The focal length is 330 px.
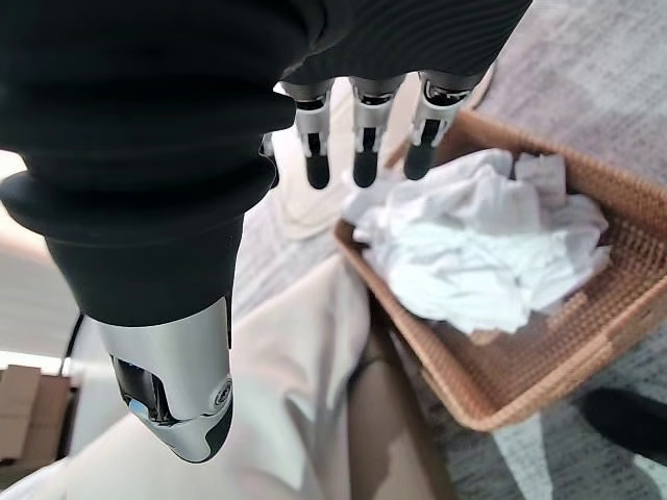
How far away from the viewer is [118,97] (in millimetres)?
42

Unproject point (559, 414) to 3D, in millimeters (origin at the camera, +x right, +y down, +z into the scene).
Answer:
(342, 213, 476)

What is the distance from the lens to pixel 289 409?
0.36 metres

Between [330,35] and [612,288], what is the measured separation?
0.45 meters

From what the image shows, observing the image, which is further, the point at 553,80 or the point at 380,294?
the point at 553,80

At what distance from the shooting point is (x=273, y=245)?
1079 millimetres

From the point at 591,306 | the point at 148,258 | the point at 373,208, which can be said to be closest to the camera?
the point at 148,258

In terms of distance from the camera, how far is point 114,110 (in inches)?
1.66

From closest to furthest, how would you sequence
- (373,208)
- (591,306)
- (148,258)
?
(148,258) → (591,306) → (373,208)

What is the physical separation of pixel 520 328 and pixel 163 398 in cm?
45.7

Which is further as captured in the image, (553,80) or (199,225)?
(553,80)

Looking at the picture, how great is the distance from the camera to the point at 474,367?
1.426ft

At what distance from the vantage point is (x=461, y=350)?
0.45 m

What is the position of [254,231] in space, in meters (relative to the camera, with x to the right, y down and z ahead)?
(-0.245, -0.127, 1.192)

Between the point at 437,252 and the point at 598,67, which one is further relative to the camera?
the point at 598,67

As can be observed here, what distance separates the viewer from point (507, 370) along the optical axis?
41.1 cm

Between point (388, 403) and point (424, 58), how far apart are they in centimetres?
39.6

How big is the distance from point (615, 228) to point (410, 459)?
1.184ft

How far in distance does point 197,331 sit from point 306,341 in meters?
0.38

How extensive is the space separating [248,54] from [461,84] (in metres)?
0.09

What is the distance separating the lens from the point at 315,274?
530 millimetres

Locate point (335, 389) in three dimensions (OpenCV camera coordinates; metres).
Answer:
(0.017, 0.155, 0.414)

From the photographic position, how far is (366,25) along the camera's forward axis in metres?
0.08
